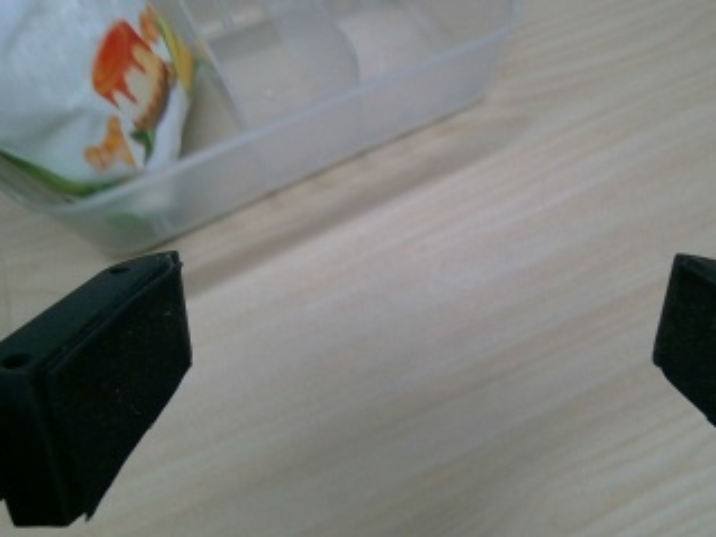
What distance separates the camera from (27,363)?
0.060 meters

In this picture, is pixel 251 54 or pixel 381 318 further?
pixel 251 54

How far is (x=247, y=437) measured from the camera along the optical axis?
186mm

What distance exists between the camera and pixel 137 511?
0.177 metres

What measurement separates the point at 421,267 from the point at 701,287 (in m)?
0.140

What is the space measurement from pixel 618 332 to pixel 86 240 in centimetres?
22.8

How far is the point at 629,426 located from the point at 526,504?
1.99 inches

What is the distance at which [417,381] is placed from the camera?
192mm

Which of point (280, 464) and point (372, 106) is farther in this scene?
point (372, 106)

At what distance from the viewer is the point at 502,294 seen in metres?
0.206

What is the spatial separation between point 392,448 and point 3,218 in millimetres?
215

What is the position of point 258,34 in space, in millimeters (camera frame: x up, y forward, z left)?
(138, 290, 58)

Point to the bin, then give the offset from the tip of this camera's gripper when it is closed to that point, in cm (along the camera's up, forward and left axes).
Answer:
[361,101], offset (7.7, 9.0, 1.5)

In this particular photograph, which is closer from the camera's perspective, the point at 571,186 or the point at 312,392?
the point at 312,392

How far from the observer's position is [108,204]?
0.186 meters

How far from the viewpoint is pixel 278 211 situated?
0.233 m

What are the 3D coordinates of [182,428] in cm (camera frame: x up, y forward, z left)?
(-6.1, 19.0, 6.7)

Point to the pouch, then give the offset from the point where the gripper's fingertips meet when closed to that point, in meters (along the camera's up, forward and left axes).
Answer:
[48, 68], offset (0.074, 0.054, 0.119)

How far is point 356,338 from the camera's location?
201mm
